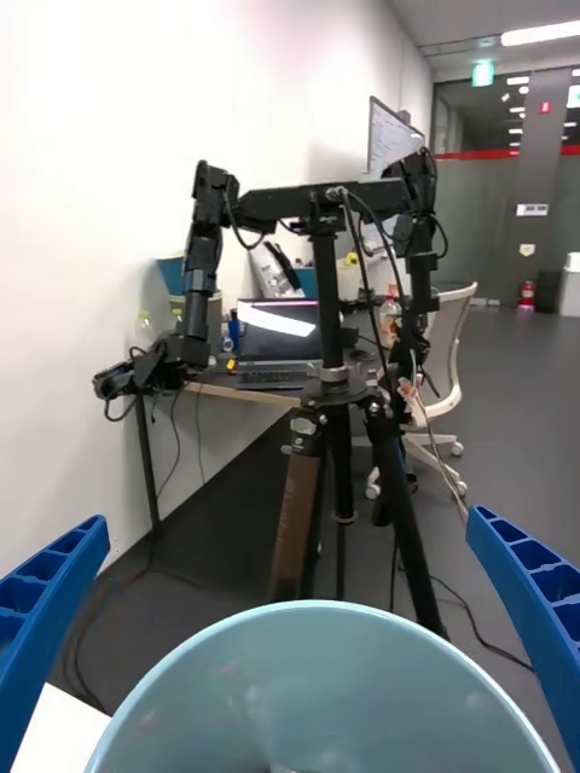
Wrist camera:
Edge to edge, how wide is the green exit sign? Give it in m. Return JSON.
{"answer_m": 0.25}
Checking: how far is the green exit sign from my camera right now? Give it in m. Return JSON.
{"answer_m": 5.28}
